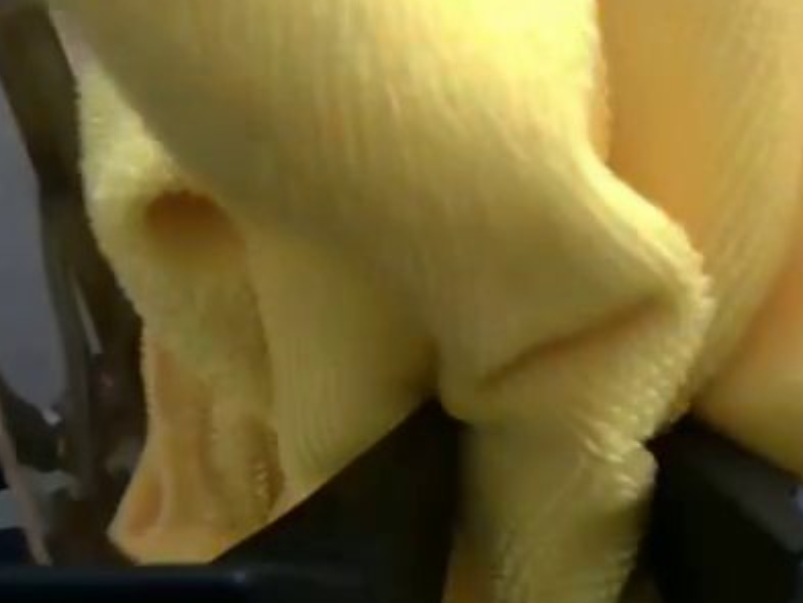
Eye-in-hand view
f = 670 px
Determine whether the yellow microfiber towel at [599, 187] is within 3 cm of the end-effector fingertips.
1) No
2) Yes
1
